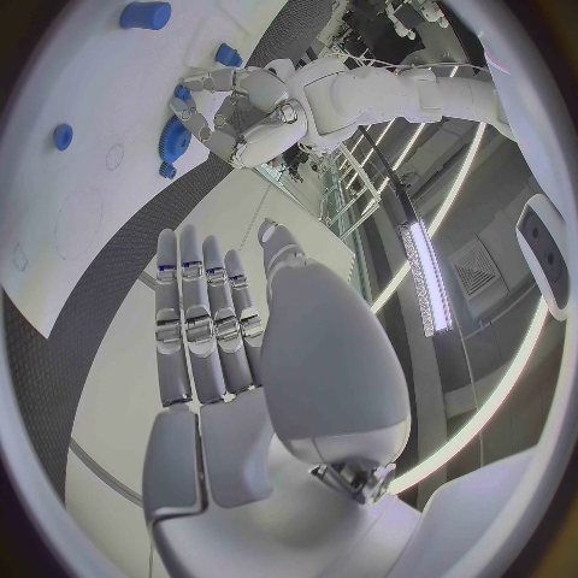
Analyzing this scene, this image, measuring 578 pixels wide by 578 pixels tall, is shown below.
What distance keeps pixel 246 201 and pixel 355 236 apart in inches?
80.45

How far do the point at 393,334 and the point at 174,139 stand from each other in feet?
7.88

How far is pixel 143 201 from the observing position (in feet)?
0.58

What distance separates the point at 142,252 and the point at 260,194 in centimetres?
98.3

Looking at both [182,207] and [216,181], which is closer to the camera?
[182,207]

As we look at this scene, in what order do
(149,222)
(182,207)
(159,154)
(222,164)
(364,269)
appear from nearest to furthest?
(159,154) → (149,222) → (182,207) → (222,164) → (364,269)

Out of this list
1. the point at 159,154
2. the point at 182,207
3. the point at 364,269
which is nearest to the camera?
the point at 159,154

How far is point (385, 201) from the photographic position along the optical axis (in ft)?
7.61

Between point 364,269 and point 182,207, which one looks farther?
point 364,269

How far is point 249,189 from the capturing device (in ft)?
3.48

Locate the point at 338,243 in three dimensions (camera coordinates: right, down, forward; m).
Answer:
(0.476, -0.304, 1.323)

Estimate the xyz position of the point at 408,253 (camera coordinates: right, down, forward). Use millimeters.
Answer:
(505, -112, 532)

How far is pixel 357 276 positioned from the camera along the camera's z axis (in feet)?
7.62

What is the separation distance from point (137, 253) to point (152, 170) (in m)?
0.13

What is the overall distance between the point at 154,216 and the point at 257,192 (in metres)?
0.96

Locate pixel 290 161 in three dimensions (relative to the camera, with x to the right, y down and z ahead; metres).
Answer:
(0.085, -1.160, 1.649)

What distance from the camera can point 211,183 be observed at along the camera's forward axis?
440mm

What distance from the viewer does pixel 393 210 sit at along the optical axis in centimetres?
218.3

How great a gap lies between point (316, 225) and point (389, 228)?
1.75 metres

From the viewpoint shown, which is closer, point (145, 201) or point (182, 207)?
point (145, 201)

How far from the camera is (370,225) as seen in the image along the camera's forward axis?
2.52 metres

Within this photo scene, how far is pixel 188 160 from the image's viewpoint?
24.0 cm

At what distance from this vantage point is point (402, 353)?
165.5cm
